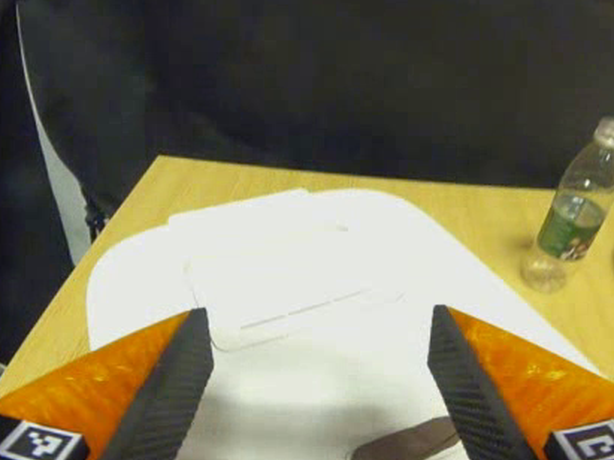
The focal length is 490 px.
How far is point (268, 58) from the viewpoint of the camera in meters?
0.633

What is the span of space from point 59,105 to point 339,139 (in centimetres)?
53.8

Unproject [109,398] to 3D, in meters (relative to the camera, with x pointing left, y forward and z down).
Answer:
(0.048, 0.107, 0.050)

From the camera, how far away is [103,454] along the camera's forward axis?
84mm

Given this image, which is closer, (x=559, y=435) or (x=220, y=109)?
(x=559, y=435)

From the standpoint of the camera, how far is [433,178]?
2.377ft

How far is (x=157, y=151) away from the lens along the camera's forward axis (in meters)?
0.833

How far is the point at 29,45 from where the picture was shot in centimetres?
69.1

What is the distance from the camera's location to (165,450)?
4.36 inches

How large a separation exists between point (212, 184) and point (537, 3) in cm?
52.2

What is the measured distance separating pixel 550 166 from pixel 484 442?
0.678 metres

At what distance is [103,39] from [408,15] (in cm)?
49.8

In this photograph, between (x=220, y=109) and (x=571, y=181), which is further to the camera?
(x=220, y=109)

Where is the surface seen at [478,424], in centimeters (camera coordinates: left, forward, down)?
(-4.2, 10.8, 5.9)

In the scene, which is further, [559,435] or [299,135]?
[299,135]

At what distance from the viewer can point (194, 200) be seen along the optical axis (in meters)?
0.633

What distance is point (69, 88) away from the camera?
0.761m
